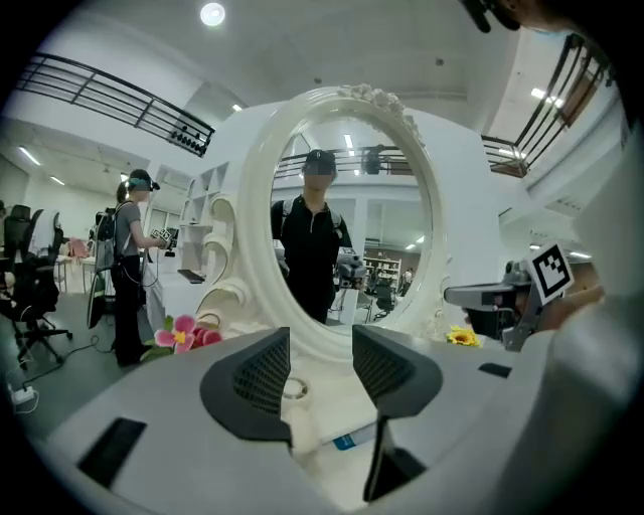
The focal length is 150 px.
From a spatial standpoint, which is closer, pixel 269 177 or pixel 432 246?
pixel 269 177

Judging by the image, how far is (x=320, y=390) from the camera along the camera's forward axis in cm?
22.1

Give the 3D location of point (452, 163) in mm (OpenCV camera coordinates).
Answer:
(690, -490, 584)

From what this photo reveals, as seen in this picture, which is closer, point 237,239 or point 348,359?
point 237,239

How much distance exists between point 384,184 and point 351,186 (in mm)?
705

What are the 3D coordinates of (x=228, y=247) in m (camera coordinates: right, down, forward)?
(-0.131, -0.011, 0.194)

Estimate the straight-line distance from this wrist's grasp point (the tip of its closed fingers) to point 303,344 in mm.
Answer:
160

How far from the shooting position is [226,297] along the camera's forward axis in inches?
7.65

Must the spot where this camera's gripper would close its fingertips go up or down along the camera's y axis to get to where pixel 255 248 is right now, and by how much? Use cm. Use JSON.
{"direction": "up", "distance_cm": 6.3}

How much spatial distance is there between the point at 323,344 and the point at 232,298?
6.68 inches

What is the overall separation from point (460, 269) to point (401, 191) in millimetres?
2783

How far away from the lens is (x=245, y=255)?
0.196 metres

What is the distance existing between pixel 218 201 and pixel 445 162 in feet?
3.236

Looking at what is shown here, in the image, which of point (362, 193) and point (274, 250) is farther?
point (362, 193)

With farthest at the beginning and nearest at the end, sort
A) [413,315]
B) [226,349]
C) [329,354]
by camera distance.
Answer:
1. [413,315]
2. [329,354]
3. [226,349]

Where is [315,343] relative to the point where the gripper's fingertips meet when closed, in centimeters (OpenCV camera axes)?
(-2.0, 9.9, 13.0)

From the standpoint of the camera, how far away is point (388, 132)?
1.184ft

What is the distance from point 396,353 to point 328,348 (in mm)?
221

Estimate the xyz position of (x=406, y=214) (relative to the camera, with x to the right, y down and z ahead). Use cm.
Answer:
(168.7, -82.4, 278.1)

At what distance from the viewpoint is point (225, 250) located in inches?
7.56

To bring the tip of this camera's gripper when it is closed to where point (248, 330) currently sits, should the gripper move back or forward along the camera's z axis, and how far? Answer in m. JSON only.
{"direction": "forward", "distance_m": 0.095}

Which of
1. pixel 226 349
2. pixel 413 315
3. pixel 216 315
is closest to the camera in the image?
pixel 226 349

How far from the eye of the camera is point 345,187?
3152mm

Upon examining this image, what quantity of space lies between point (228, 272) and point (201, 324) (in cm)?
9.2

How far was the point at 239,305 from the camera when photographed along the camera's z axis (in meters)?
0.202

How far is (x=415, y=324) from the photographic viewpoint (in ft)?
1.158

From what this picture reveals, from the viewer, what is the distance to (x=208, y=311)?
0.190m
